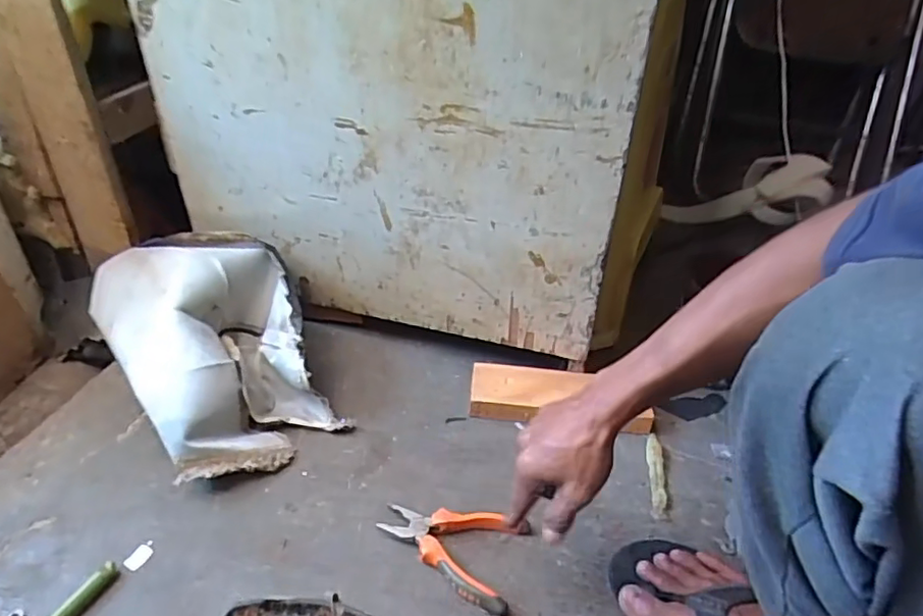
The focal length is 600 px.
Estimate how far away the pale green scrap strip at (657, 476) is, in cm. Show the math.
Opposite edges: (652, 433), (662, 519)
Real size: about 10.6 cm
Size in pixels = sqrt((662 - 652)^2 + (519 - 433)^2) = 87 px
Distance from the camera = focal length * real size / size in pixels = 600 * 10.6 / 87 = 73.1 cm
